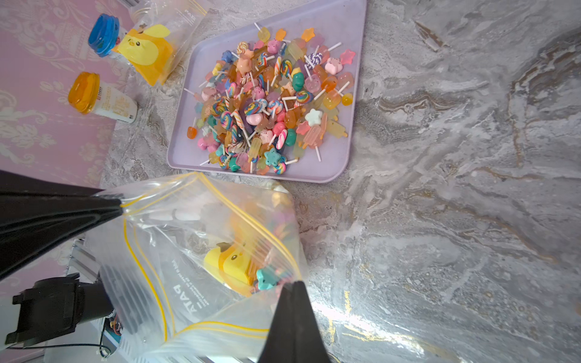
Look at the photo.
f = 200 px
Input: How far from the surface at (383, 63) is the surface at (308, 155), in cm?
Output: 14.6 cm
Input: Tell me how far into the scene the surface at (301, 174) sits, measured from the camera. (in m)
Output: 0.286 m
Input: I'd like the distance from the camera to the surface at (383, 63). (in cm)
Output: 26.4 cm
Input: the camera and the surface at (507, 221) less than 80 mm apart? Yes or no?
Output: no
